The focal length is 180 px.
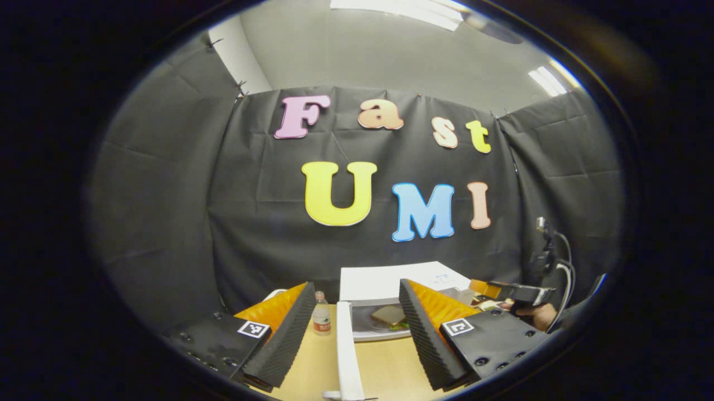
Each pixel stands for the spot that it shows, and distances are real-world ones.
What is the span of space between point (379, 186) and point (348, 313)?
2.152ft

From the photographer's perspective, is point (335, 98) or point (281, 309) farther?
point (335, 98)

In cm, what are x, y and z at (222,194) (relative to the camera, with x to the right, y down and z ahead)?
(-65.9, -5.1, 69.6)

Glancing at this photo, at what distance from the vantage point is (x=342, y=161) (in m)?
0.846

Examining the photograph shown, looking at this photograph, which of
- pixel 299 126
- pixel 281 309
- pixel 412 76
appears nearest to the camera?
pixel 281 309

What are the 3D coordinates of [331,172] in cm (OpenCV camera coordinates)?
(-11.9, -16.5, 82.0)

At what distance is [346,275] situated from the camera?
23.42 inches

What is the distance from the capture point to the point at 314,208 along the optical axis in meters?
0.779

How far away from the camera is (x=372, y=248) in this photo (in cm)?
80.9

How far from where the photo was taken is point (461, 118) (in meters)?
0.993

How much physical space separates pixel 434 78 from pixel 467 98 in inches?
25.79

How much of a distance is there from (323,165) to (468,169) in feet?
2.835

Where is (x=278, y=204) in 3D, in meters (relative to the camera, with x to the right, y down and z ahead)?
(-0.355, 0.005, 0.753)

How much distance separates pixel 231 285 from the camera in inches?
26.10

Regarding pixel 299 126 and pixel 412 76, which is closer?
pixel 299 126

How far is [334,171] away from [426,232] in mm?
573

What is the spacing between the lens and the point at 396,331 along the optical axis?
47.5 centimetres

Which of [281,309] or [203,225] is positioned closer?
[281,309]

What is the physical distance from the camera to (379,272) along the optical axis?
2.034 feet

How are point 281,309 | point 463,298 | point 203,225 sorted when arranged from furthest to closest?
point 203,225
point 463,298
point 281,309

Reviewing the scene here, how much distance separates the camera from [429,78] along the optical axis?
64.83 inches

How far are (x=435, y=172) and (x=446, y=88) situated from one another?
2025 mm

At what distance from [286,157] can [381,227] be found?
60.3cm
